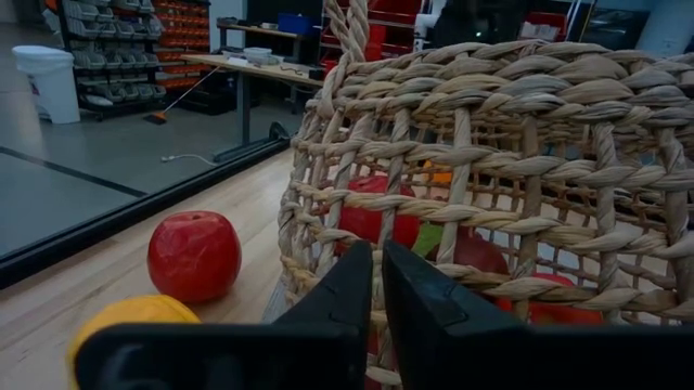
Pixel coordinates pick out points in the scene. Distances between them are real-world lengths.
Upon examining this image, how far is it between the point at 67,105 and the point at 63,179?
3.737 ft

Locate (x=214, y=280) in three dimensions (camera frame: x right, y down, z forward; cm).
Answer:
(-11.8, 7.1, 30.5)

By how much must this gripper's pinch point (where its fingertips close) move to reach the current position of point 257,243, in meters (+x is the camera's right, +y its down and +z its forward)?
(-0.123, 0.036, 0.319)

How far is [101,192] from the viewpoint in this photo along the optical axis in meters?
2.024

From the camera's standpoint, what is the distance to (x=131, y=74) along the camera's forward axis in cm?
334.1

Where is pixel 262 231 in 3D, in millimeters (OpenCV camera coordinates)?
(-113, 43, 455)

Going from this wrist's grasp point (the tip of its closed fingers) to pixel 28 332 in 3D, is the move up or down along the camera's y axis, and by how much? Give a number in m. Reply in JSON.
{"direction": "down", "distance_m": 0.083}

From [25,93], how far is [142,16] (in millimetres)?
1484

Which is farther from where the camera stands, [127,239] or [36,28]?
[36,28]

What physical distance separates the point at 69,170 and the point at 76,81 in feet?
4.140

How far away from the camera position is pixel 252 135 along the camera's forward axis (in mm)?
2953

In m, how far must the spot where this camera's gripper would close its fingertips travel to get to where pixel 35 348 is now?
0.296

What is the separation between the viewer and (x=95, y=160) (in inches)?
93.46

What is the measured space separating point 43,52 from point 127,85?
70.2 cm

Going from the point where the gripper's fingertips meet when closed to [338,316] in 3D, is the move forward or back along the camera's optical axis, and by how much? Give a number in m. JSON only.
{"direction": "back", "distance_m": 0.049}

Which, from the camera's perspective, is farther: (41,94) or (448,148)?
(41,94)

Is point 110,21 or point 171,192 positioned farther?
point 110,21

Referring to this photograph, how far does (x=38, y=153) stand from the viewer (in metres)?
2.348

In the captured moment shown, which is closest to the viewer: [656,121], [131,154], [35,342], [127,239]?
[656,121]

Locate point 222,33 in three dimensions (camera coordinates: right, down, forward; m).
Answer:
(-1.372, -1.787, 3.765)

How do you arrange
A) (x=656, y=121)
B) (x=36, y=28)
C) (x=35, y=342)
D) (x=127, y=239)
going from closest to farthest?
1. (x=656, y=121)
2. (x=35, y=342)
3. (x=127, y=239)
4. (x=36, y=28)

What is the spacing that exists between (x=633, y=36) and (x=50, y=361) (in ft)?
15.680

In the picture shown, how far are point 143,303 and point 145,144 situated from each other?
119.13 inches

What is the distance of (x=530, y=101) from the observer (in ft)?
0.324

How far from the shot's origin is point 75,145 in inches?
100.76

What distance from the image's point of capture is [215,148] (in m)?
2.909

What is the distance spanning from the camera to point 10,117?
113.44 inches
